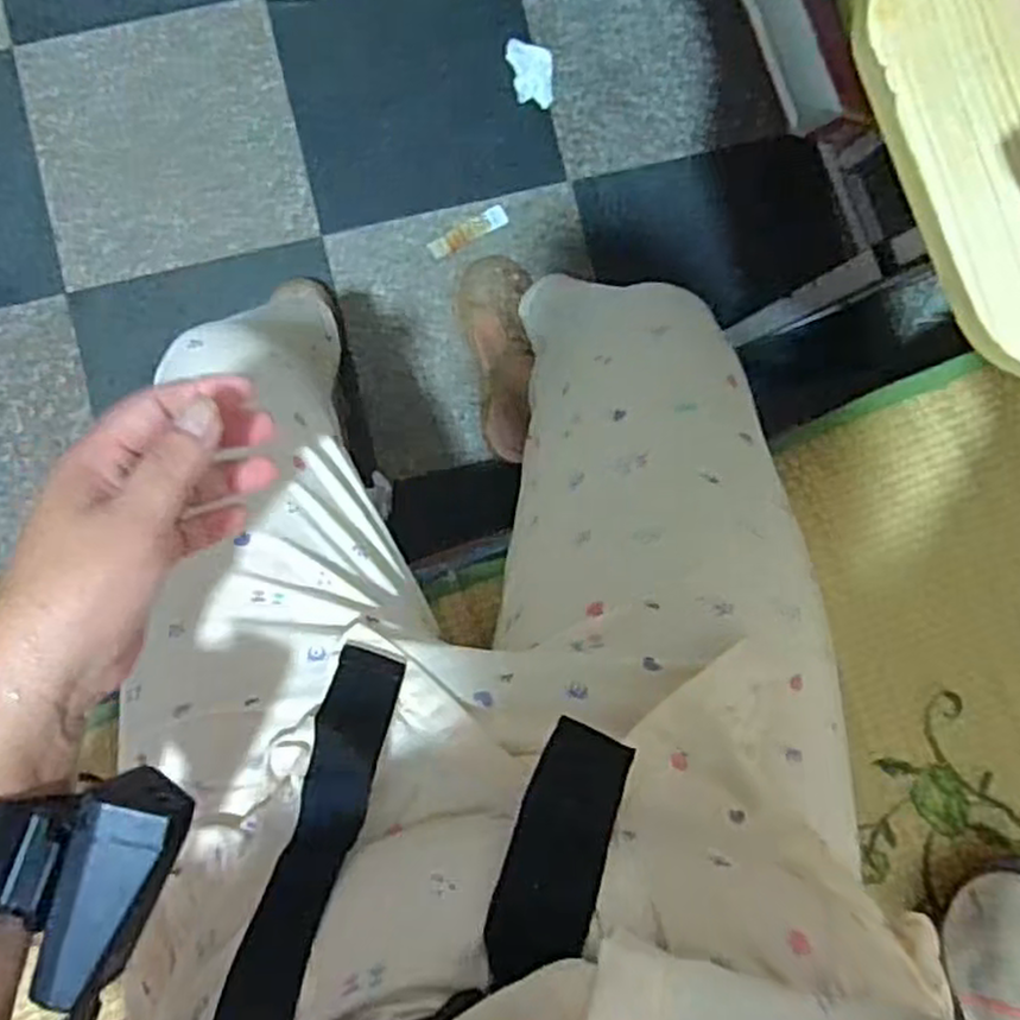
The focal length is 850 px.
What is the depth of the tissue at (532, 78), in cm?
101.4
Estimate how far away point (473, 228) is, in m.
1.001
